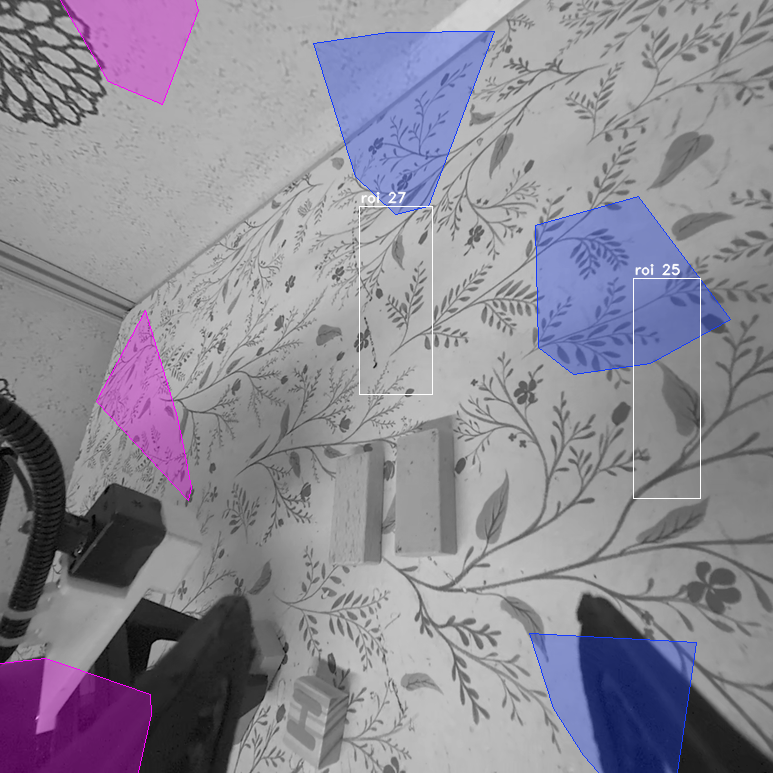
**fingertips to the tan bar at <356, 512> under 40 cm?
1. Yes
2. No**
1. Yes

